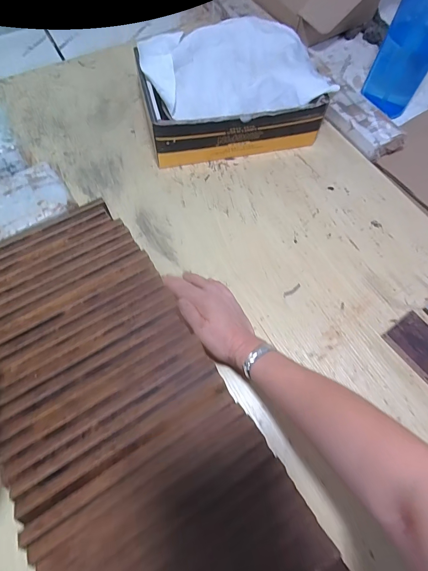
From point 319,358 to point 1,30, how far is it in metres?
1.041

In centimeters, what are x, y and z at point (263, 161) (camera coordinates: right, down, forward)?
(9.4, -23.4, 62.4)

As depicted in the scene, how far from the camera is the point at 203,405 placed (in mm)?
377

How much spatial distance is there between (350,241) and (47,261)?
1.526 ft

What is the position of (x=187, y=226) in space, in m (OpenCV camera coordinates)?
(-0.045, -0.098, 0.552)

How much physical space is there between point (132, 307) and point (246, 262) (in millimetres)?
198

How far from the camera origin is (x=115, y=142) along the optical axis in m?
0.635

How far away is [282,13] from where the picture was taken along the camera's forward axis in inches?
31.66

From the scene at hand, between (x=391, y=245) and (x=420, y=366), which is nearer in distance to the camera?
(x=420, y=366)

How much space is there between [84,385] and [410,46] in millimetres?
792

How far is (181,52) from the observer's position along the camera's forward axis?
57.6 cm

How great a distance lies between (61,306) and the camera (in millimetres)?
427

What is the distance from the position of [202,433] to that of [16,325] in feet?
0.863

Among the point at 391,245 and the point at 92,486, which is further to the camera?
the point at 391,245

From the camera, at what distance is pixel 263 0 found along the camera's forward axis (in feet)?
2.652

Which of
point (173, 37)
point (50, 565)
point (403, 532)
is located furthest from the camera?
point (173, 37)

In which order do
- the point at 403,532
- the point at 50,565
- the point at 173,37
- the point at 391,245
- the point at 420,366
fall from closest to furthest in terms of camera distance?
the point at 403,532, the point at 50,565, the point at 420,366, the point at 391,245, the point at 173,37

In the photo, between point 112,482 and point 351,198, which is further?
point 351,198

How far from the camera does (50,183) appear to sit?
1.636 ft

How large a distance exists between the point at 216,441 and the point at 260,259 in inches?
11.07

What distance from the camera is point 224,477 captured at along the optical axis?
0.339 meters

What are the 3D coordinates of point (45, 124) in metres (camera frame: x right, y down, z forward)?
(-0.326, -0.313, 0.643)

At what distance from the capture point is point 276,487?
1.118 ft
